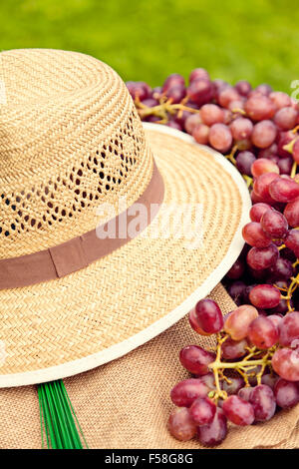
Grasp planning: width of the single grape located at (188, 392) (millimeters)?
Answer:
16 millimeters.
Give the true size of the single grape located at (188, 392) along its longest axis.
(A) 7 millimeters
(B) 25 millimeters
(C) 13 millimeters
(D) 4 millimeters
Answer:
(B)
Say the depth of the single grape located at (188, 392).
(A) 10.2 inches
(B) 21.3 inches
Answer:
(B)
